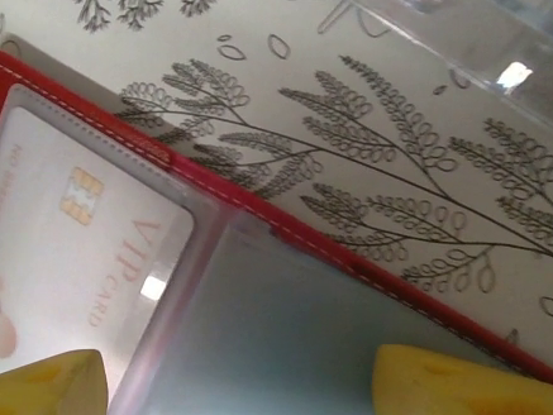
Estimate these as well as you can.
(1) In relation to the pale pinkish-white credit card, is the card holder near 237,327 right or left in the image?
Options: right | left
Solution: right
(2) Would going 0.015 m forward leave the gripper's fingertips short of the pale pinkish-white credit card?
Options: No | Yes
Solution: Yes
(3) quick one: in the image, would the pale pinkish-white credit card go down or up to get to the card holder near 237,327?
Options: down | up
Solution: down
